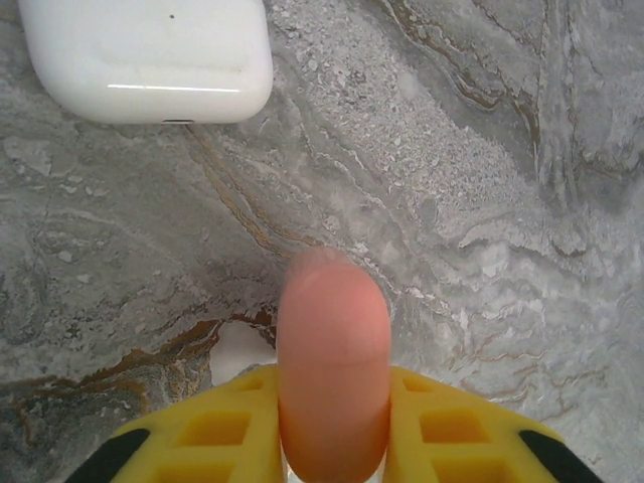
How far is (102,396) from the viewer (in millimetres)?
100

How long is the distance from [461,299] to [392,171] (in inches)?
2.62

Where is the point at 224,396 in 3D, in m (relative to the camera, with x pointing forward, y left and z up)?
(0.072, 0.019, -0.028)

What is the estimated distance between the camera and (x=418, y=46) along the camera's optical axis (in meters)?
0.174

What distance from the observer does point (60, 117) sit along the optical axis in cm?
10.0

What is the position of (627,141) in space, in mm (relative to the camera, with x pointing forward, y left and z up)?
(290, -223, 75)

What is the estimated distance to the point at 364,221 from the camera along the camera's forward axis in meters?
0.151

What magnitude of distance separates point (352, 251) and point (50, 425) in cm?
10.1

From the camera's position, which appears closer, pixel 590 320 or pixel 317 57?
pixel 317 57

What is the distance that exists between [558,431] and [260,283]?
0.195 metres

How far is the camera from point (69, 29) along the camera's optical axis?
8.6cm

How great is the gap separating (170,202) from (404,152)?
96mm

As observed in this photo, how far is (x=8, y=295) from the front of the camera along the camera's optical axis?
9.2 cm

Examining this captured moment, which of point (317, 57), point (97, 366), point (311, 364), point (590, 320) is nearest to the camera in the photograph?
point (311, 364)

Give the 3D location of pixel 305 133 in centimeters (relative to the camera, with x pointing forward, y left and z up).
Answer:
(13.9, 0.8, 3.8)

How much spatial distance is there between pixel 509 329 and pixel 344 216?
11.2 cm

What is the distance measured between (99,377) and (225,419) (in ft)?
0.173

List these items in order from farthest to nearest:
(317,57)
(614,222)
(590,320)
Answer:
1. (614,222)
2. (590,320)
3. (317,57)

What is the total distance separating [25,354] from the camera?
93mm

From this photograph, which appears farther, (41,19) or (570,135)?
(570,135)

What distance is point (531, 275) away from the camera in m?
0.210

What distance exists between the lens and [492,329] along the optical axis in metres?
0.188

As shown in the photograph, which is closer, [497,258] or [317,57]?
[317,57]
